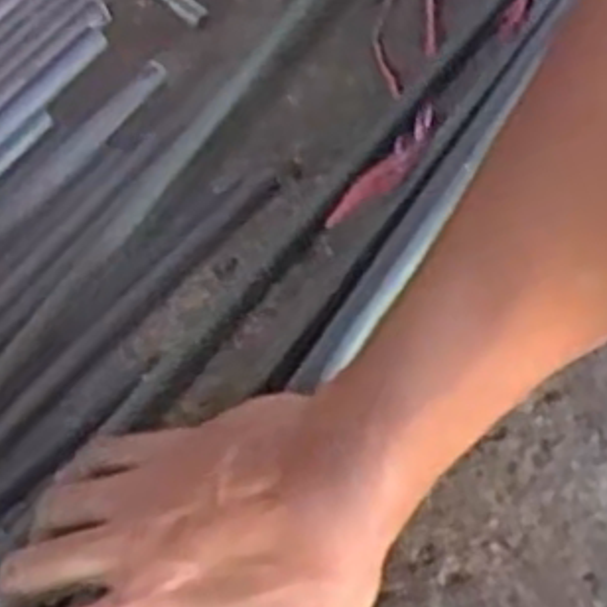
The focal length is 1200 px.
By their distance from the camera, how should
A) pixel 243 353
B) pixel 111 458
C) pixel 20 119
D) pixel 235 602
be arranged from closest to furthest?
pixel 235 602, pixel 111 458, pixel 243 353, pixel 20 119

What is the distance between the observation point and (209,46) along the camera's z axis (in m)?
0.657

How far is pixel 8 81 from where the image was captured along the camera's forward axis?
0.632 metres

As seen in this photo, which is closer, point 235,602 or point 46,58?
point 235,602

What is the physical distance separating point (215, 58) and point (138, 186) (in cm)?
10.0

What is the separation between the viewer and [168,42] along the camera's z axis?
65.2 cm

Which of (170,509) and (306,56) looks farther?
(306,56)

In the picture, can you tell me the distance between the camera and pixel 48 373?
55.3 cm

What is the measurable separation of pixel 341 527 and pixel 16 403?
0.636 ft

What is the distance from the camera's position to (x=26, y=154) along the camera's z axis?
2.013ft

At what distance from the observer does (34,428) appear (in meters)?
0.540

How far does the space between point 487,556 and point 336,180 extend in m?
0.191

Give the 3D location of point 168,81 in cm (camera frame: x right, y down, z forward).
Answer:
(-7.1, -11.7, 63.1)

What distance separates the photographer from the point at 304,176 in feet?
1.962

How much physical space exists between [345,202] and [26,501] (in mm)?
187

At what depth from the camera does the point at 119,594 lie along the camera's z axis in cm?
42.8

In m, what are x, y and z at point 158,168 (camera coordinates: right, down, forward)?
(-0.073, -0.068, 0.610)

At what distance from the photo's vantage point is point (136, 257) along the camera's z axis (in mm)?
581

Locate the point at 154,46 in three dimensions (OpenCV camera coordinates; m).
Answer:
(-0.081, -0.140, 0.650)

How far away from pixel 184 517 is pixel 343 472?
62mm

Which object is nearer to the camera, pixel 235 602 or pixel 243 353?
pixel 235 602

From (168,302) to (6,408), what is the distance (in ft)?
0.273

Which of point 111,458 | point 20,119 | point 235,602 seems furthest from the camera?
point 20,119
